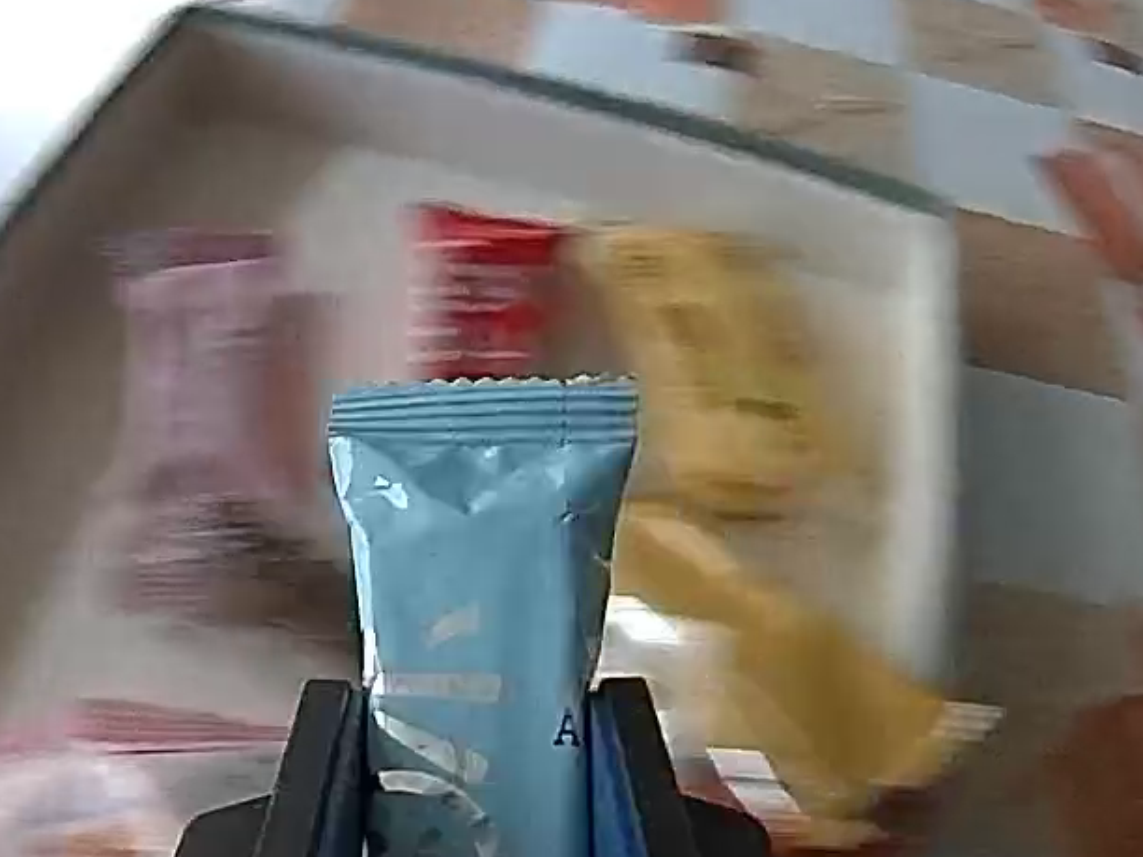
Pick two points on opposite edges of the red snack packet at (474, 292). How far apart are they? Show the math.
Physical size ≈ 3.2 cm
Endpoints: (417, 292), (553, 292)
Size in the image = 553 - 417 = 136 px
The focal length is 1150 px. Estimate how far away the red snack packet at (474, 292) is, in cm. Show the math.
Distance = focal length · physical size / size in the image = 1150 · 3.2 / 136 = 27.1 cm
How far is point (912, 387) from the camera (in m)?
0.25
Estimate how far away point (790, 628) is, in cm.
19.2
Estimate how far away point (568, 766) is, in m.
0.11
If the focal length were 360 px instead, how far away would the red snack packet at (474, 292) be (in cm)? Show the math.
Distance = focal length · physical size / size in the image = 360 · 3.2 / 136 = 8.5 cm
